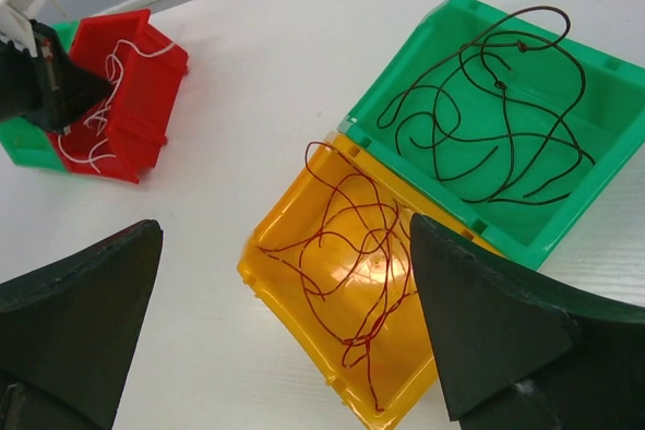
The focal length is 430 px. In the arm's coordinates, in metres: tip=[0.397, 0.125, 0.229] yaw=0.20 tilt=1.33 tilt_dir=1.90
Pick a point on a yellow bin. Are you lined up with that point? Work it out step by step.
Yellow bin: at (404, 389)
Going straight down, the gripper lands at: (422, 298)
Offset right in the image ≈ 0.001 m
Offset up in the image ≈ -0.055 m
Image right, in the arm's axes = (cos(yaw), sin(yaw)) = (cos(0.20), sin(0.20)) = (0.980, 0.199)
Image up, in the arm's axes = (-sin(yaw), cos(yaw)) = (-0.199, 0.980)
Move = offset right · image right + offset up · image up = 0.001 · (0.980, 0.199) + (-0.055) · (-0.199, 0.980) = (0.012, -0.054) m
Target = tip + move = (0.397, 0.125) + (0.012, -0.054) = (0.409, 0.071) m
Length of the move = √(0.012² + (-0.054)²) = 0.055 m
Lined up (within 0.02 m)? 0.055 ≥ 0.02, so no
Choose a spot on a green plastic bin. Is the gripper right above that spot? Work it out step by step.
Green plastic bin: at (608, 119)
Going straight down, the gripper lands at: (422, 298)
Offset right in the image ≈ 0.136 m
Offset up in the image ≈ 0.095 m
Image right, in the arm's axes = (cos(yaw), sin(yaw)) = (cos(0.20), sin(0.20)) = (0.980, 0.199)
Image up, in the arm's axes = (-sin(yaw), cos(yaw)) = (-0.199, 0.980)
Move = offset right · image right + offset up · image up = 0.136 · (0.980, 0.199) + 0.095 · (-0.199, 0.980) = (0.114, 0.120) m
Target = tip + move = (0.397, 0.125) + (0.114, 0.120) = (0.511, 0.245) m
Length of the move = √(0.114² + 0.120²) = 0.166 m
Lined up (within 0.02 m)? 0.166 ≥ 0.02, so no
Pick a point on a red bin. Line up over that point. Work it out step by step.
Red bin: at (130, 140)
Going straight down, the gripper lands at: (422, 298)
Offset right in the image ≈ -0.265 m
Offset up in the image ≈ 0.171 m
Image right, in the arm's axes = (cos(yaw), sin(yaw)) = (cos(0.20), sin(0.20)) = (0.980, 0.199)
Image up, in the arm's axes = (-sin(yaw), cos(yaw)) = (-0.199, 0.980)
Move = offset right · image right + offset up · image up = -0.265 · (0.980, 0.199) + 0.171 · (-0.199, 0.980) = (-0.294, 0.115) m
Target = tip + move = (0.397, 0.125) + (-0.294, 0.115) = (0.103, 0.240) m
Length of the move = √((-0.294)² + 0.115²) = 0.316 m
Lined up before the move (within 0.02 m)? 0.316 ≥ 0.02, so no
